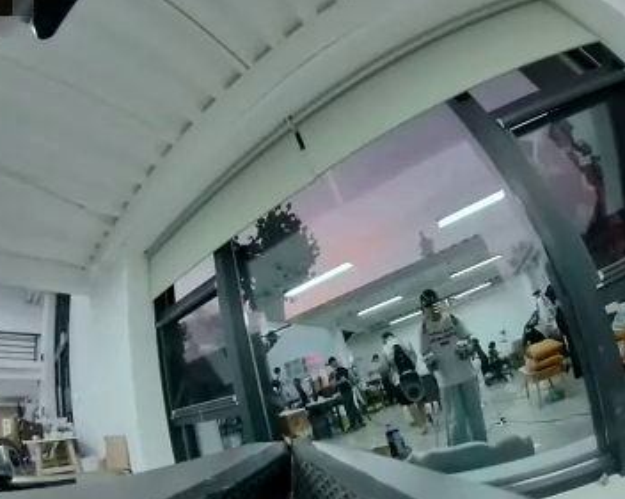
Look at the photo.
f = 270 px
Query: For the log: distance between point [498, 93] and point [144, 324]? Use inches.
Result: 115.9 inches
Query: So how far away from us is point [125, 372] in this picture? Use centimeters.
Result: 178.5 centimeters
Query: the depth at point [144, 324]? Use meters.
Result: 2.052 meters
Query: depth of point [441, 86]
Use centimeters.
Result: 129.6 centimeters
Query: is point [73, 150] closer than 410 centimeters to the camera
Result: yes
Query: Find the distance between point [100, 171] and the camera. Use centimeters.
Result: 189.9 centimeters
